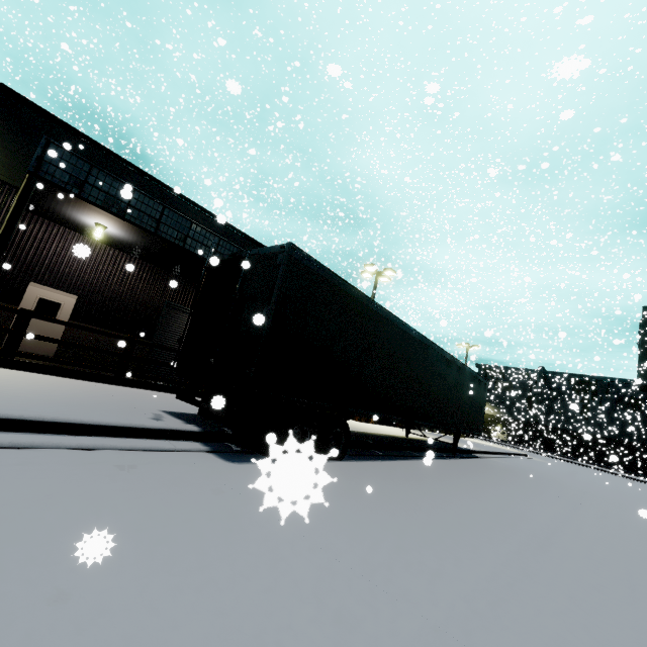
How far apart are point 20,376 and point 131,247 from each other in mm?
7360

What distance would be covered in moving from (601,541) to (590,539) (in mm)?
186

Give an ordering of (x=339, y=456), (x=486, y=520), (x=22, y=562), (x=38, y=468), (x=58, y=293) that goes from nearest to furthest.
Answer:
(x=22, y=562)
(x=38, y=468)
(x=486, y=520)
(x=339, y=456)
(x=58, y=293)

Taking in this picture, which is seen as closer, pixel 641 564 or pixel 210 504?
pixel 210 504

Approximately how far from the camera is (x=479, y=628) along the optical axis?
2342 millimetres

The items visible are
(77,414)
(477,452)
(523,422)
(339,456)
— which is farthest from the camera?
(523,422)

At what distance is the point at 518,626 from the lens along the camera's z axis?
2.48 m

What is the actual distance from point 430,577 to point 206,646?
2.10 m

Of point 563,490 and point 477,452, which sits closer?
point 563,490

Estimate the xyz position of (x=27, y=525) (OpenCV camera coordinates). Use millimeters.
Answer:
(-2141, 1460, 2342)

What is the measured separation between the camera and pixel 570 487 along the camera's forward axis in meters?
12.6

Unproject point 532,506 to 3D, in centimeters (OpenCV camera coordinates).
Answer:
(466, 409, 721)

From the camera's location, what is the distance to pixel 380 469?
7.43 metres

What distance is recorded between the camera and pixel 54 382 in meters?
7.36

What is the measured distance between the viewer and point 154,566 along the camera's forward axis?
2.19 m

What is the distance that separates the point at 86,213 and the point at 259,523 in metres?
11.8

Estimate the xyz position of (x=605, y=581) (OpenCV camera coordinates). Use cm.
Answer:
(330, 303, 380)

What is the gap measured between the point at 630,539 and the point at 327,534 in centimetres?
688

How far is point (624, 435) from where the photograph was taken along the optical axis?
56.4m

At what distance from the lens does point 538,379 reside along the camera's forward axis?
65188 millimetres

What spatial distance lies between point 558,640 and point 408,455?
8.71 metres

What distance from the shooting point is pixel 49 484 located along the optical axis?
2994 mm
